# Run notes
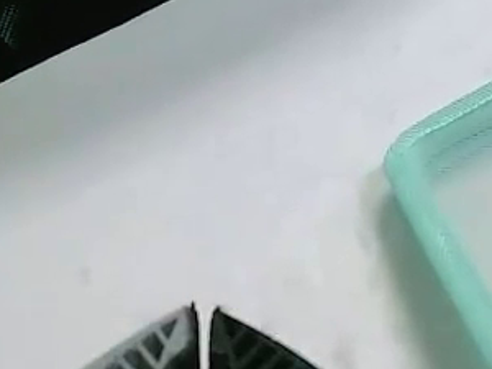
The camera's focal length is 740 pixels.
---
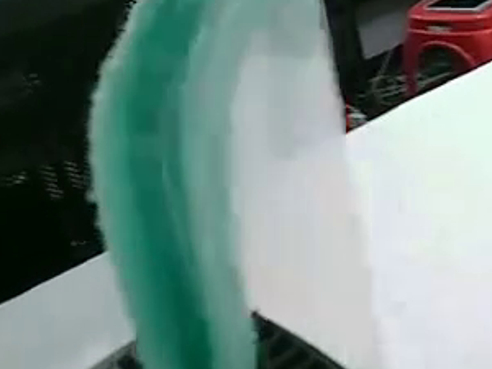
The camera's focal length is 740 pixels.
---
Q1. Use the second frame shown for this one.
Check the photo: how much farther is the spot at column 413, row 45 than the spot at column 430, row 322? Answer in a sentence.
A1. The additional distance from the camera to the spot at column 413, row 45, beyond the spot at column 430, row 322, is 1.468 metres.

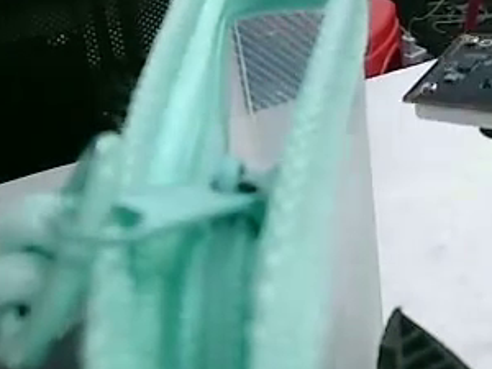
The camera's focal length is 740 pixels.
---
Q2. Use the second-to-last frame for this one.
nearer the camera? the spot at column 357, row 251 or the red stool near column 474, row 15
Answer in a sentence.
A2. Looking at the spot at column 357, row 251 and the red stool near column 474, row 15, the camera sits closer to the spot at column 357, row 251.

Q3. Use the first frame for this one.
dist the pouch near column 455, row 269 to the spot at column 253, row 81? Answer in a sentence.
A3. Measured point to point, the pouch near column 455, row 269 and the spot at column 253, row 81 are 0.160 metres apart.

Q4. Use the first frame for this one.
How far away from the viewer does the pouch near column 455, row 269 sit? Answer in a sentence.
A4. From the lens, the pouch near column 455, row 269 is about 0.241 metres away.

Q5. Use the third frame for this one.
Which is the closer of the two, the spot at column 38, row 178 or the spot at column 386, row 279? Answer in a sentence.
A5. Between the spot at column 38, row 178 and the spot at column 386, row 279, the lens is nearest to the spot at column 386, row 279.

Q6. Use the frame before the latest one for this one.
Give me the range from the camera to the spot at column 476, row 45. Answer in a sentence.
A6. The spot at column 476, row 45 lies at roughly 1.713 metres from the camera.

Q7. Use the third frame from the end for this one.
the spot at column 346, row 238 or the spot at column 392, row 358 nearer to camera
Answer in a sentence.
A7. Comparing how far the spot at column 346, row 238 and the spot at column 392, row 358 are from the camera, the nearer is the spot at column 392, row 358.

